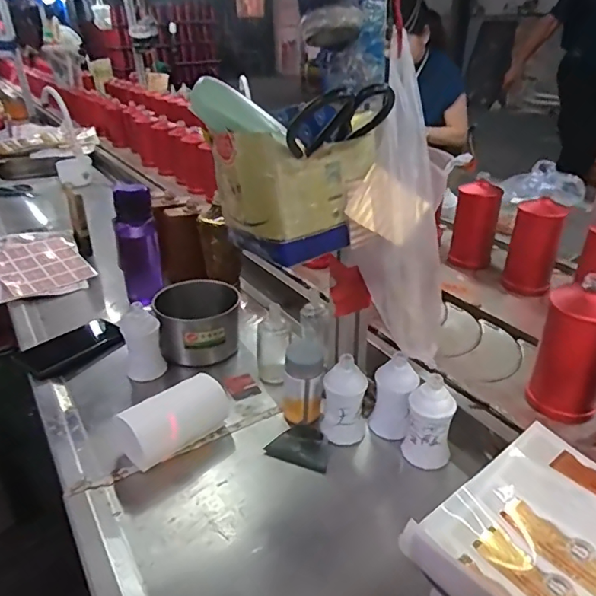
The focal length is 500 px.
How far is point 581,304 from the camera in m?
0.604

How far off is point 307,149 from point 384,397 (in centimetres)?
34.3

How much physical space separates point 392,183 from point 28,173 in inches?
71.72

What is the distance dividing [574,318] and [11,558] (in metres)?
1.271

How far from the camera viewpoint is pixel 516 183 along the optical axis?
4.616 feet

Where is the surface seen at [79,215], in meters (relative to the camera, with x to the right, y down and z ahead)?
(-0.494, -0.186, 1.134)

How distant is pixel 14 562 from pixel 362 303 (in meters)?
1.060

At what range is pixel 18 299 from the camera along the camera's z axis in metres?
0.977

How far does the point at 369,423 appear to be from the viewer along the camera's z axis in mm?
685

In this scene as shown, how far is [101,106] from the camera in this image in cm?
217.5

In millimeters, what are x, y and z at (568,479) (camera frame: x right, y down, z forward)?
(286, 193, 521)

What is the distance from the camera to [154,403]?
2.117 feet

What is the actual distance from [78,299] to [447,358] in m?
0.735

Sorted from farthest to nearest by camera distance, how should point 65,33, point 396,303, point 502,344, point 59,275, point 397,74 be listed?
1. point 65,33
2. point 59,275
3. point 502,344
4. point 396,303
5. point 397,74

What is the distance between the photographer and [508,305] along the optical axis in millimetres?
882

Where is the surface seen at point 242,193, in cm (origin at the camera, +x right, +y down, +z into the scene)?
(-5.8, -10.8, 51.7)

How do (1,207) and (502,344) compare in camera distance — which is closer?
(502,344)

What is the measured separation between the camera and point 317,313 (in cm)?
78.0

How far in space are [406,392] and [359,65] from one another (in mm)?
386

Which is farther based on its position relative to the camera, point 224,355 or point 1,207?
point 1,207

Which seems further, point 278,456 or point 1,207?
point 1,207

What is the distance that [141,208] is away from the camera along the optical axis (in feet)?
2.934

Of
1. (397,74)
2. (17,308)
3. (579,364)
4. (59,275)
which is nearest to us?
(397,74)
